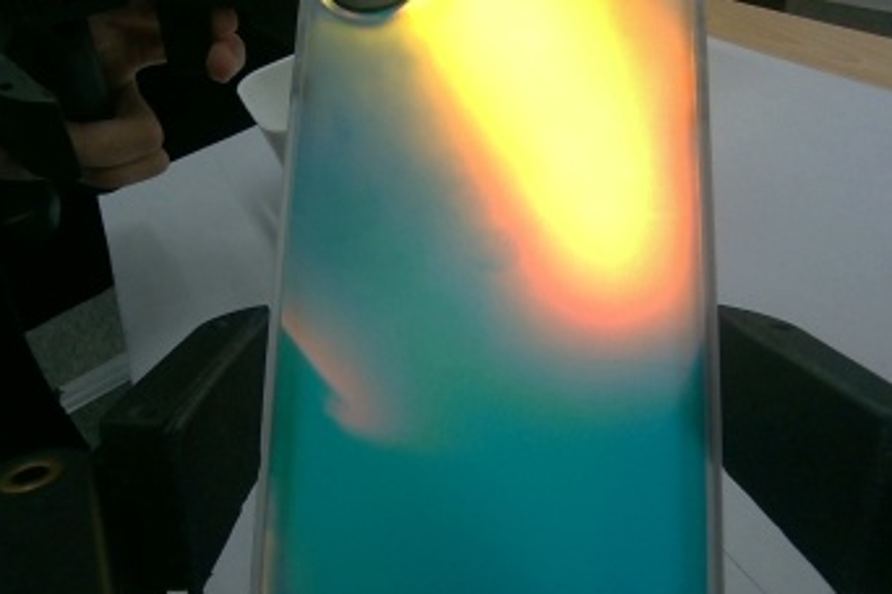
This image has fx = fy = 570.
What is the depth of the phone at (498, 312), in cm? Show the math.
True size ~ 6.2 cm
Edges: (275, 312), (713, 312)
Size in the image = 713 - 275 = 438 px
Distance from the camera = focal length * true size / size in the image = 570 * 6.2 / 438 = 8.1 cm
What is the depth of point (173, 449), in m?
0.060
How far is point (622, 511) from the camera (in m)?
0.076
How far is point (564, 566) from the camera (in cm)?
7.6
